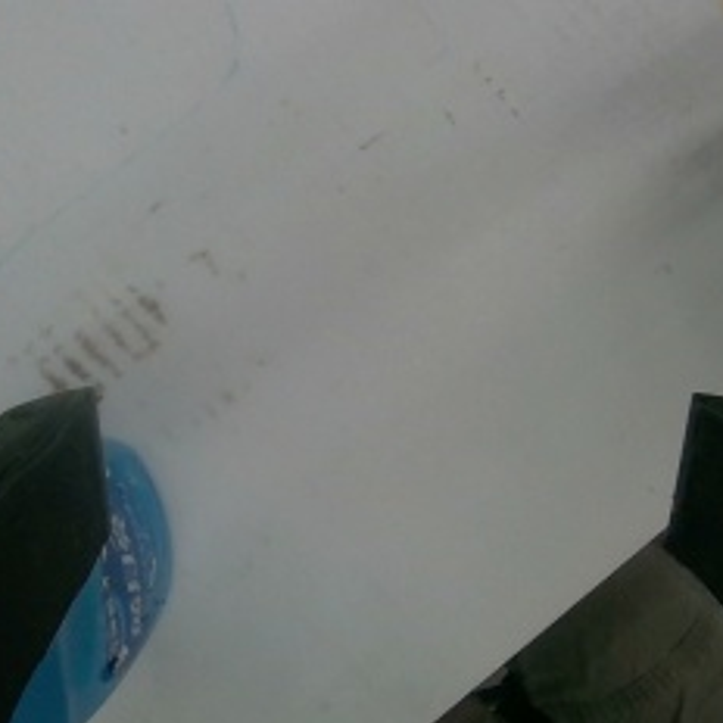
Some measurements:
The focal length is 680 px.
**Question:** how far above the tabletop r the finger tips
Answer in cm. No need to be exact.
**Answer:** about 21 cm

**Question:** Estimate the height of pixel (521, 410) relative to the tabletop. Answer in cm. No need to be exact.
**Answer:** about 0 cm

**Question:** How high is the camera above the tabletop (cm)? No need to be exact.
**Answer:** about 32 cm

